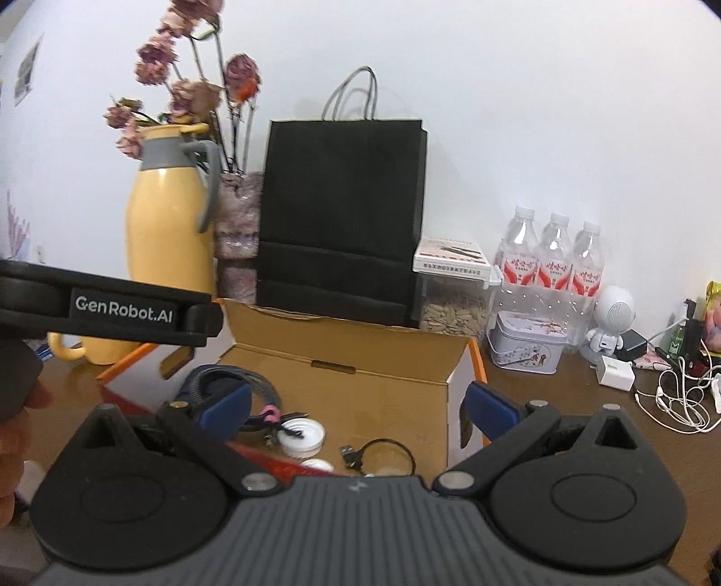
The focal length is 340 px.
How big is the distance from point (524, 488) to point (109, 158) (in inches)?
43.34

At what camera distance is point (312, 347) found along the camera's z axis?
0.42 meters

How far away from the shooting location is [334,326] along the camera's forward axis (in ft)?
1.32

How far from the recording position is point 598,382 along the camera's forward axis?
40.7 cm

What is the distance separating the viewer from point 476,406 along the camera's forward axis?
4.80 inches

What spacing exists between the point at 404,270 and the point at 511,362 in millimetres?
204

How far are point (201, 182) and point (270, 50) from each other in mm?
341

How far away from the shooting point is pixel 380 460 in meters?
0.28

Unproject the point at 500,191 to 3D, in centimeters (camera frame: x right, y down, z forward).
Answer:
(23.3, -18.2, 50.0)

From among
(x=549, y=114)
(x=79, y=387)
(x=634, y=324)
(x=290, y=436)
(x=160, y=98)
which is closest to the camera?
(x=290, y=436)

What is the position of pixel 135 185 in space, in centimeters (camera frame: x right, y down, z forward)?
(-32.2, -16.8, 38.4)

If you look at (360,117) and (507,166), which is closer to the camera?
(507,166)

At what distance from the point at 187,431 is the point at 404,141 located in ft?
1.42

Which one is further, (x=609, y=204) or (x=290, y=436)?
(x=609, y=204)

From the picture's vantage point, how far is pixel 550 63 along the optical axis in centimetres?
39.6

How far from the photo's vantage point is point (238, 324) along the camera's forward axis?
17.10 inches

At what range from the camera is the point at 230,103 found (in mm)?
413

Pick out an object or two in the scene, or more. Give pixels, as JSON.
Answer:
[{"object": "thin black USB cable", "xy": [379, 455]}]
